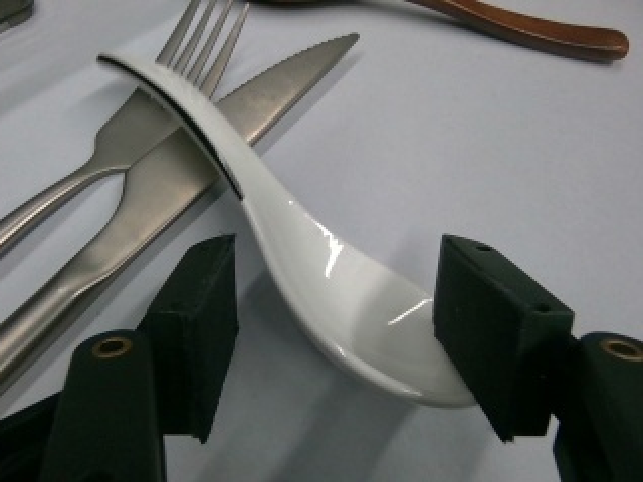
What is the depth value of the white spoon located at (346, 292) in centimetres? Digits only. 9.6
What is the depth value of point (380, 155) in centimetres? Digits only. 14.4
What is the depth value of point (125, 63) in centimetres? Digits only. 14.0
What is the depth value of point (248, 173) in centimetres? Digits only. 10.7
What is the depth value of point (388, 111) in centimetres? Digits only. 15.5
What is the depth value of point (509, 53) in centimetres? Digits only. 18.1
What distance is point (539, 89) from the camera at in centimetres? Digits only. 17.3
